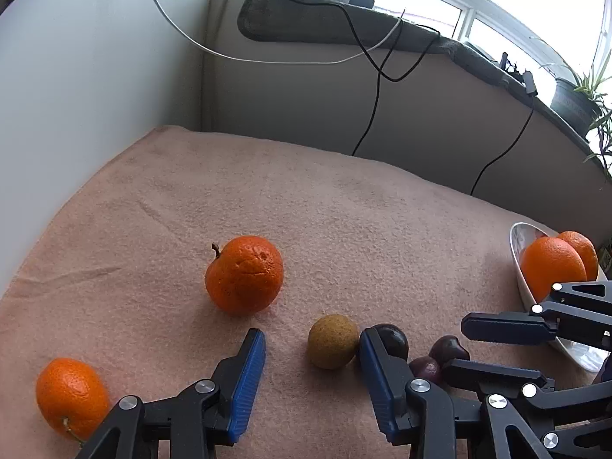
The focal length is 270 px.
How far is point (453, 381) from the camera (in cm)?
11.3
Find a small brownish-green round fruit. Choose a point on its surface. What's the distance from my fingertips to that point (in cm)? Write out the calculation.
Where the fingertips would meet: pixel (312, 336), depth ≈ 13.1 cm
Small brownish-green round fruit: pixel (333, 337), depth ≈ 11.9 cm
Ahead = object depth − fingertip depth = 11.9 − 13.1 = -1.2 cm
Right of the fingertips ≈ 1.0 cm
Down from the fingertips ≈ -0.2 cm
Distance = √(ahead² + right² + down²) = √((-1.2)² + 1.0² + (-0.2)²) = 1.6 cm
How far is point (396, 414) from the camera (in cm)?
7.0
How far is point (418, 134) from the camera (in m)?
0.368
